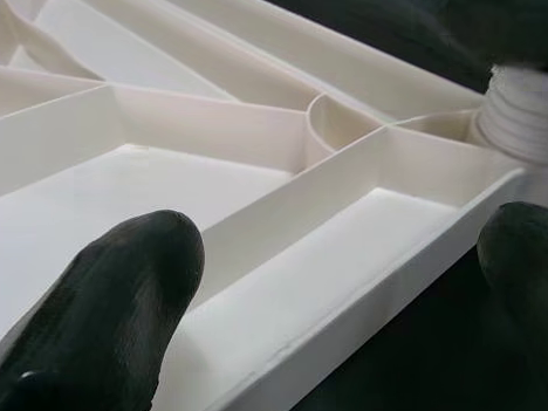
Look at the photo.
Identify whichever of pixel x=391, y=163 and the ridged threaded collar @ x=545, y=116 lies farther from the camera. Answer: pixel x=391, y=163
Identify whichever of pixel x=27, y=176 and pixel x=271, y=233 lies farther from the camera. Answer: pixel x=27, y=176
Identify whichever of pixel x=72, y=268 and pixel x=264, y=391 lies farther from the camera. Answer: pixel x=264, y=391
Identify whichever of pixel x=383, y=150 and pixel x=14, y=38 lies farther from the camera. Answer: pixel x=14, y=38
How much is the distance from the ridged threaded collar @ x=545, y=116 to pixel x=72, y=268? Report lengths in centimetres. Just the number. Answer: 14.7
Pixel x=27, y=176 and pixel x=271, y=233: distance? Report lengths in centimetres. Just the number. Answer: 11.1
